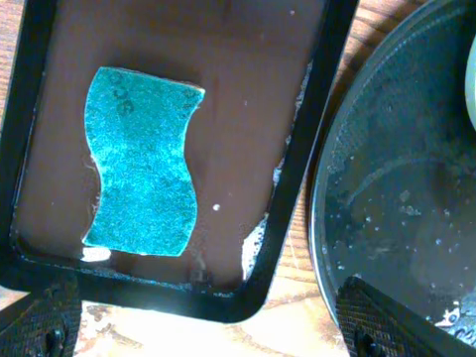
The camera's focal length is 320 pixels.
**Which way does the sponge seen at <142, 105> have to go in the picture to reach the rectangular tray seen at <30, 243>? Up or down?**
down

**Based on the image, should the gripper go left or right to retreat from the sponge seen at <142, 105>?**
right

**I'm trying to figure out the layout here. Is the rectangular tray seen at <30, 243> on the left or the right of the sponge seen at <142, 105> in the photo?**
left

